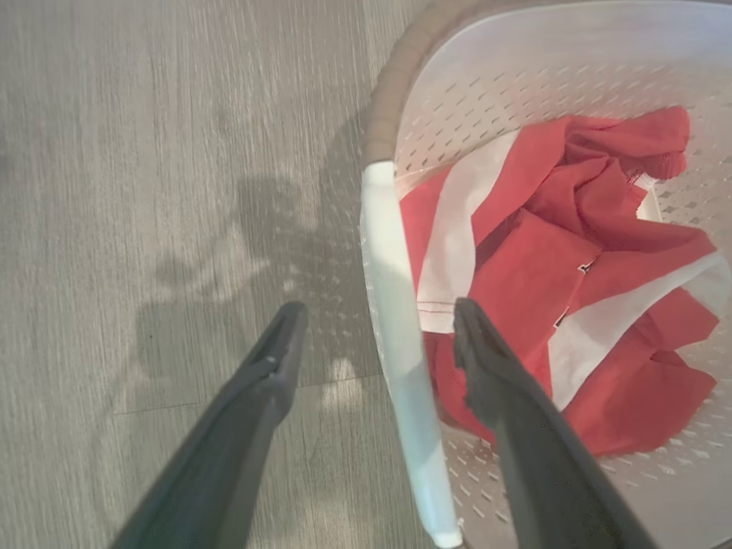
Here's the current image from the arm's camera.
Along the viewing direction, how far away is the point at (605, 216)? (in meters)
0.208 m.

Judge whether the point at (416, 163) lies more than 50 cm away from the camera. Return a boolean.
False

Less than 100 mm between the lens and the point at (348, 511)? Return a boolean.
False

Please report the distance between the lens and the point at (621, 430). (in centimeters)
21.0 cm.

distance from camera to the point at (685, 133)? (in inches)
8.7 in.

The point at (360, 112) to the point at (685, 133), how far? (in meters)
0.216 m.

